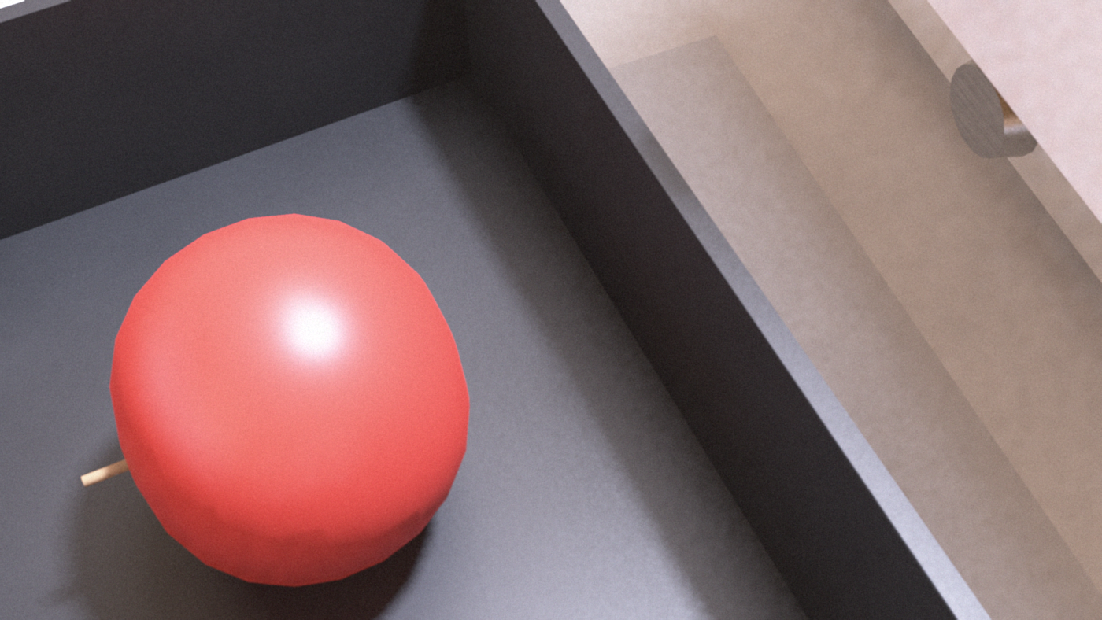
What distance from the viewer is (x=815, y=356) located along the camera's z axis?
38.4 cm

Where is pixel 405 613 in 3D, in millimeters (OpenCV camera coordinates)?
(-34, 71, 342)

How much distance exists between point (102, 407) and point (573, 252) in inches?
5.14

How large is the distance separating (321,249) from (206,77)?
0.379 feet

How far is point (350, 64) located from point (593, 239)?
9.1 centimetres

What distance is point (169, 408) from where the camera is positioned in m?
0.293

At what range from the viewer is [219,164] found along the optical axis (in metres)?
0.425

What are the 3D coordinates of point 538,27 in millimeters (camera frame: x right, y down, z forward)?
(-3, -70, 364)

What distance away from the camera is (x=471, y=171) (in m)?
0.421

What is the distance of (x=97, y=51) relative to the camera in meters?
0.377

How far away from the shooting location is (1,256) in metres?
0.408

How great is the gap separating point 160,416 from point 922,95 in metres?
0.252

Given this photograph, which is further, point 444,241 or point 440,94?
point 440,94

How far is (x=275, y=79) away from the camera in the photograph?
1.348ft

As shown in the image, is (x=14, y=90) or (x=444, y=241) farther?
(x=444, y=241)

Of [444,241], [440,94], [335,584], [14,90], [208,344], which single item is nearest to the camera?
[208,344]

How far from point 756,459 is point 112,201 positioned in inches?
7.97

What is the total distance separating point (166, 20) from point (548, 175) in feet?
0.357

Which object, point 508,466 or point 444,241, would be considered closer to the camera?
point 508,466

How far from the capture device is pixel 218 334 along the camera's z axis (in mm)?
292

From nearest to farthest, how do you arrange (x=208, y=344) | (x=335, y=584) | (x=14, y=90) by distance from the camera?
(x=208, y=344), (x=335, y=584), (x=14, y=90)

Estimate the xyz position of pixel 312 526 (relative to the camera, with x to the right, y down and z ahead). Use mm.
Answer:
(-48, 44, 297)

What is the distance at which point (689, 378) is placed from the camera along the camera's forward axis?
35.5 centimetres
